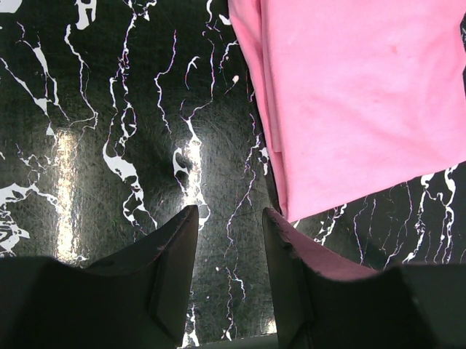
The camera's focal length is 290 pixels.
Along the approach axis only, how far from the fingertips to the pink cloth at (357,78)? 155 mm
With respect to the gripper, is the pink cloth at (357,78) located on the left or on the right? right
